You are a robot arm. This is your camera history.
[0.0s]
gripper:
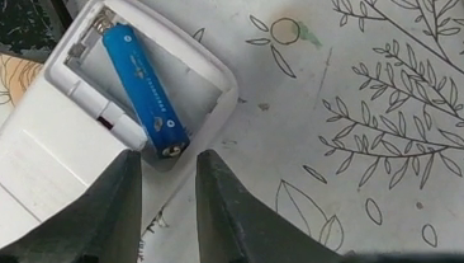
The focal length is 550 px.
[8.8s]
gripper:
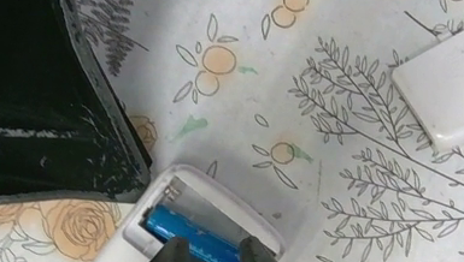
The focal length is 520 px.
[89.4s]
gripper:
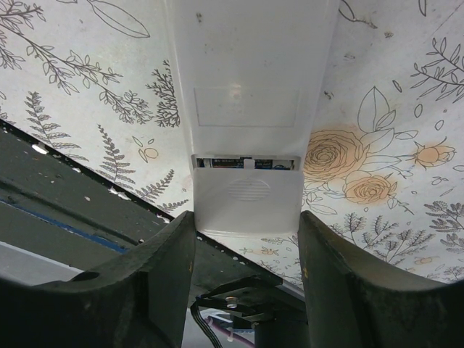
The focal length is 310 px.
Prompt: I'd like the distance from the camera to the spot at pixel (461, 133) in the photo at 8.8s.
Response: 185 mm.

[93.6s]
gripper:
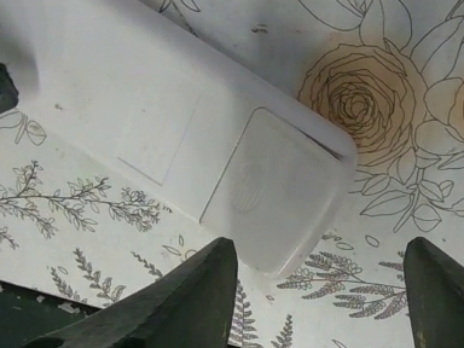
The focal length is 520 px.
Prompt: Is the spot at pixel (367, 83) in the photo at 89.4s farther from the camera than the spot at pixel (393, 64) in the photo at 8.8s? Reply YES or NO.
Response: NO.

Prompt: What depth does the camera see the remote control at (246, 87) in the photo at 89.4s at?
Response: 111 mm.

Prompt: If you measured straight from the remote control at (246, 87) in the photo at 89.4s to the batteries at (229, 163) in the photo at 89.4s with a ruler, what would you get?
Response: 40 mm.

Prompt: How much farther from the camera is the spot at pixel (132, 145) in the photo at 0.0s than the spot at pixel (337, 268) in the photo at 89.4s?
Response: 79 mm.

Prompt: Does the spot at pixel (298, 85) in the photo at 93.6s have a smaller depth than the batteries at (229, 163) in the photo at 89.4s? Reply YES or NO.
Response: NO.

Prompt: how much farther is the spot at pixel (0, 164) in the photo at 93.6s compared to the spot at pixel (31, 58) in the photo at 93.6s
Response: 52 mm.

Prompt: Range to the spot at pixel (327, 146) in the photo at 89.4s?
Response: 156 mm.

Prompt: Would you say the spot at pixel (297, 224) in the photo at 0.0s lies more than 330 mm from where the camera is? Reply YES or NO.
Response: NO.

